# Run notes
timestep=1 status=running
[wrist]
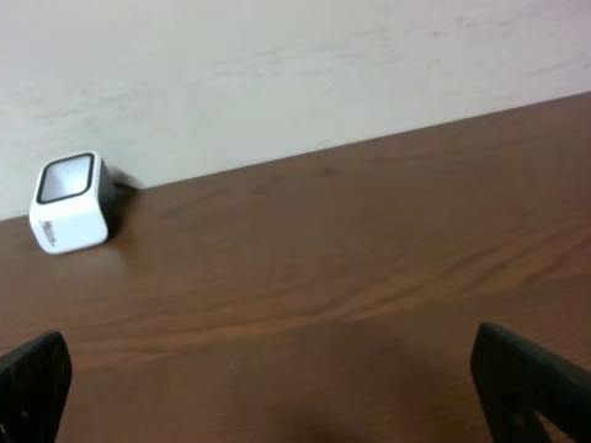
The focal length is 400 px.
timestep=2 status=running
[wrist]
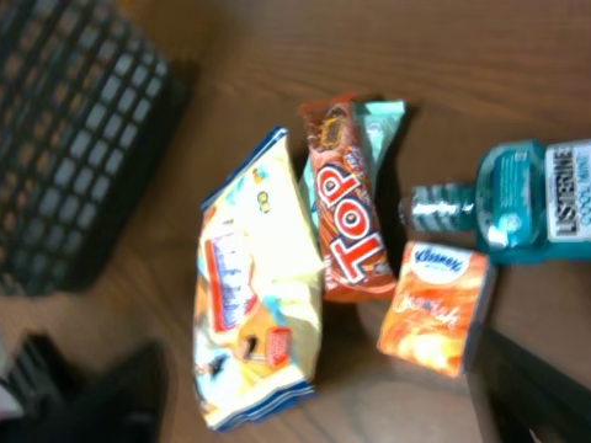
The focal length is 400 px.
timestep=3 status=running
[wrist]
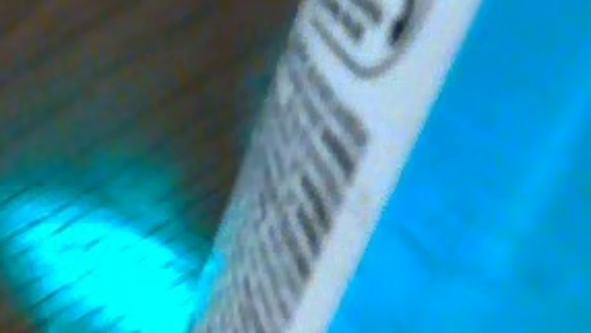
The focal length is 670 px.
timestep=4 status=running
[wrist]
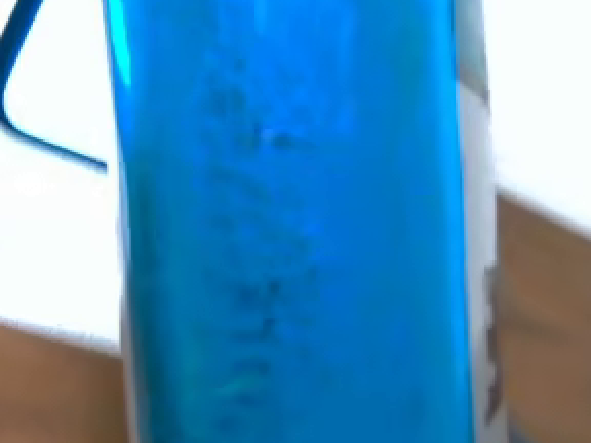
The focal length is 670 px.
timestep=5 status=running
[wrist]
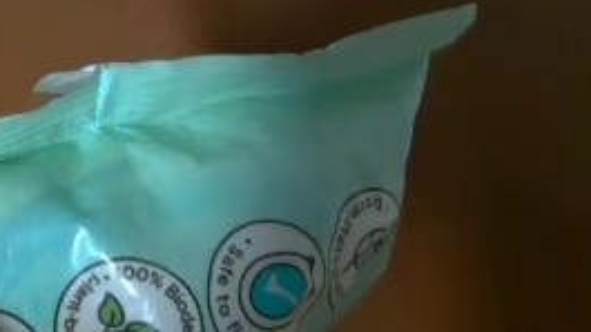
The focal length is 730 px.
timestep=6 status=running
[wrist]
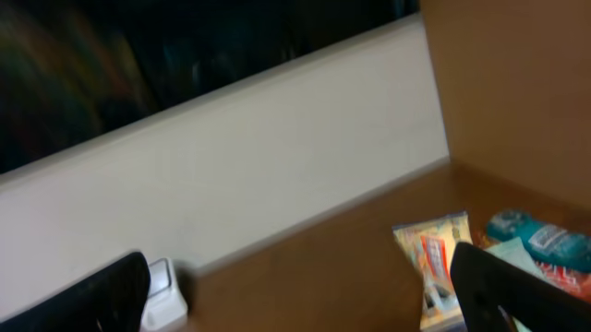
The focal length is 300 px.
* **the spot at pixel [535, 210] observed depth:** 55 cm
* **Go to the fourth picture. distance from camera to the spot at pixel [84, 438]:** 20 cm
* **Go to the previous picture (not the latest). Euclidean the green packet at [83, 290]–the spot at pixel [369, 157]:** 3 cm
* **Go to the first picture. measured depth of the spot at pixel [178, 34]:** 50 cm
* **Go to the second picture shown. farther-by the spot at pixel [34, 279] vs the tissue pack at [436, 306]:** 23 cm
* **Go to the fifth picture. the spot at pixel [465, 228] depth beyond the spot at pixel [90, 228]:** 19 cm
